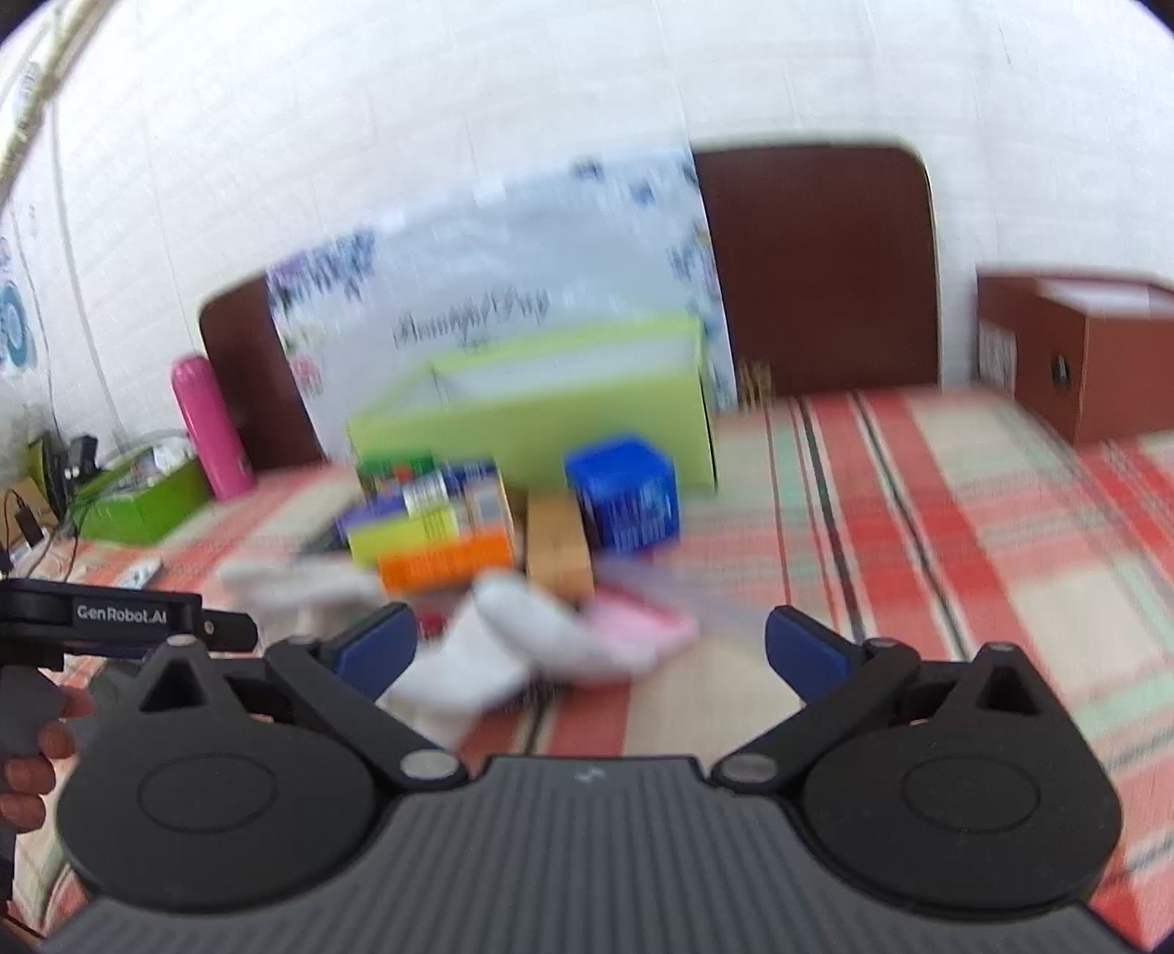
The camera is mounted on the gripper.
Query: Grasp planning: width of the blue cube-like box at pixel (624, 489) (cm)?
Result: About 5.9 centimetres across.
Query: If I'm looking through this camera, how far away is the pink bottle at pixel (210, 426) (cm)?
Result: Roughly 57.1 centimetres.
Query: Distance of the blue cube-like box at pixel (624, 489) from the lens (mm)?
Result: 307 millimetres from the camera.
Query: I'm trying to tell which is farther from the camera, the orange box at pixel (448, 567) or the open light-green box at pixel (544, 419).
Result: I think the open light-green box.
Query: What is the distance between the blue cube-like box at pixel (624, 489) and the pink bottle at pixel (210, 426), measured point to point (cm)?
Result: 56.9 centimetres or so.
